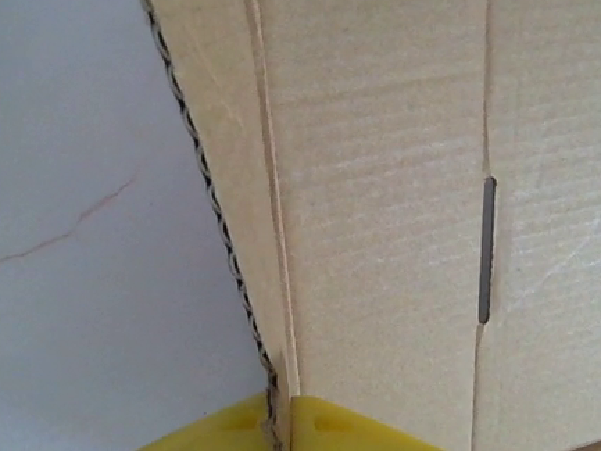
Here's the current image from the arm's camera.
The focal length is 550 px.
Which of these two is further from the camera: the point at (88, 267), the point at (522, 90)? the point at (88, 267)
Find the depth of the point at (560, 405). Round it. ~6 inches
Who is nearer to the camera, the point at (519, 365) or the point at (58, 226)? the point at (519, 365)
